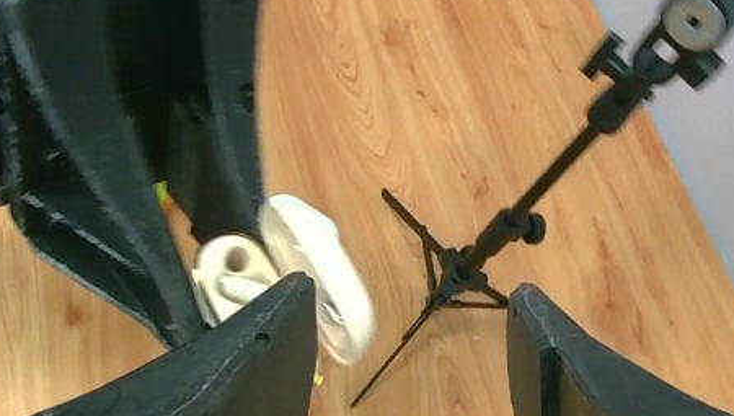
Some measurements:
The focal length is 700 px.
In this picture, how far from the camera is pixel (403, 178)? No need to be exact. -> Roughly 25 in
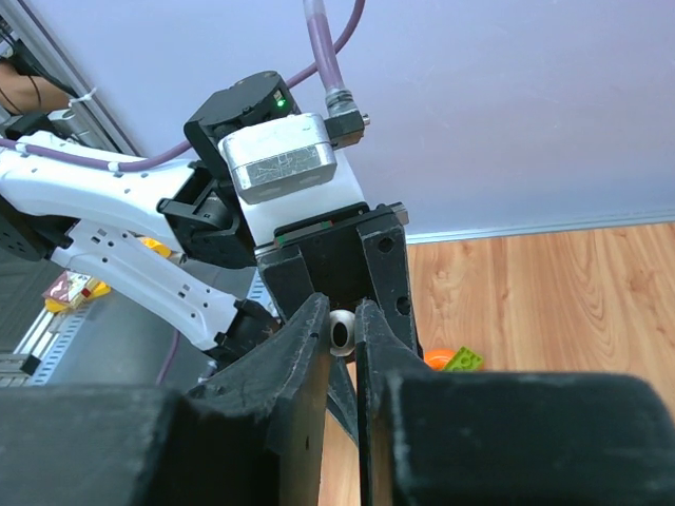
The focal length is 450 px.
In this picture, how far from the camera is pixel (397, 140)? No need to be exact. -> Roughly 27 in
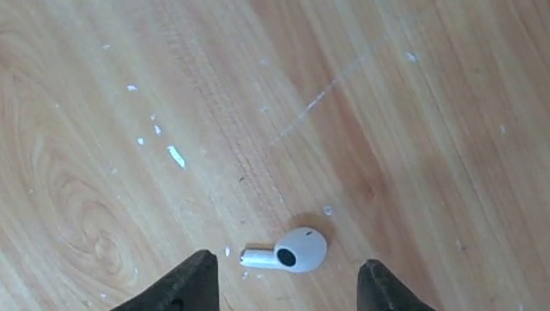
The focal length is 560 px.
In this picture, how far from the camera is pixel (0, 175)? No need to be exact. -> Roughly 8 in
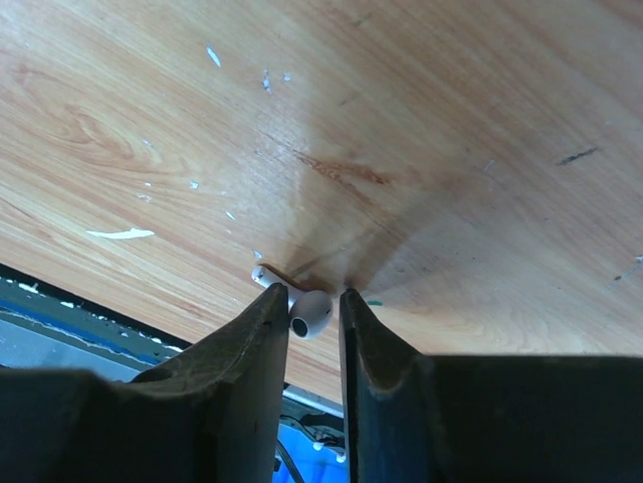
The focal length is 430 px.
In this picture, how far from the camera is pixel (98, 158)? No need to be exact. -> Roughly 5 in
